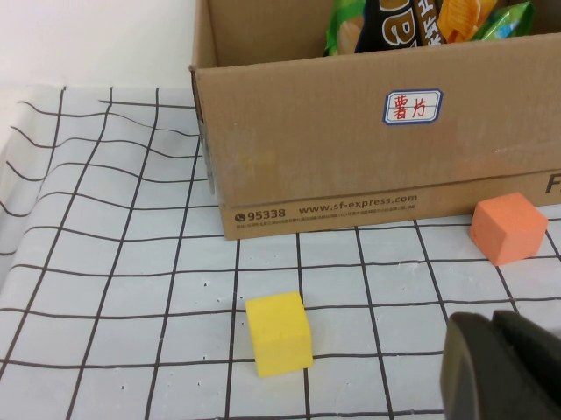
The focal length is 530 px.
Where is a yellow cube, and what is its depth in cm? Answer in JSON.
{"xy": [279, 332], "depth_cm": 32.2}
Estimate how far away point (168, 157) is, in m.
0.531
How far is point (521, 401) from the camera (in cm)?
7.7
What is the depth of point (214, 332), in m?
0.367
